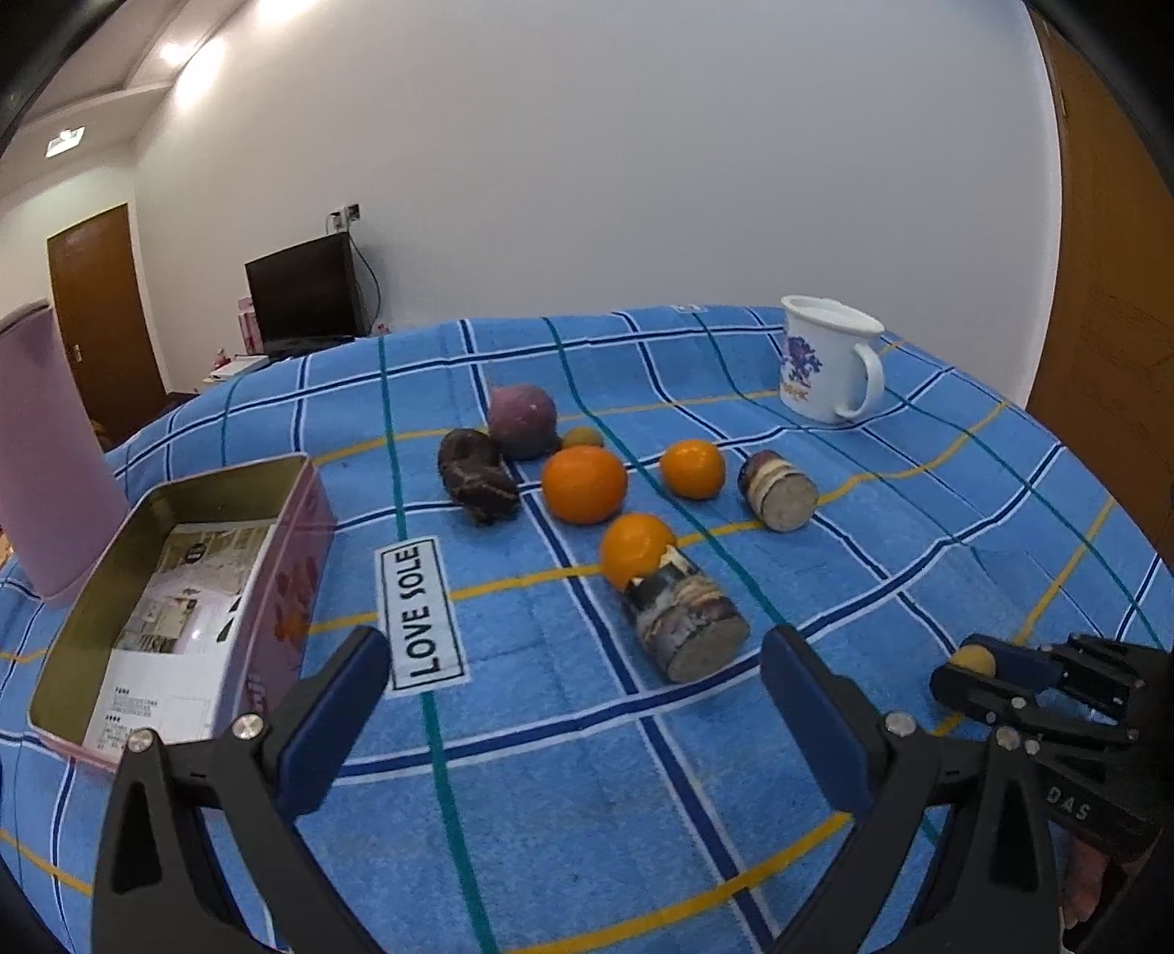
### Would carrying the purple round fruit near [523, 415] to the blue checked cloth near [564, 800] move it farther from the camera or closer to the camera?
a. farther
b. closer
b. closer

### Identify the direction, left or right, in which the white mug near [833, 376] must move to be horizontally centred in the picture.
a. right
b. left
b. left

### Direction check: does moving the purple round fruit near [523, 415] to the white mug near [833, 376] mean going left or right in the image?
a. left
b. right
b. right

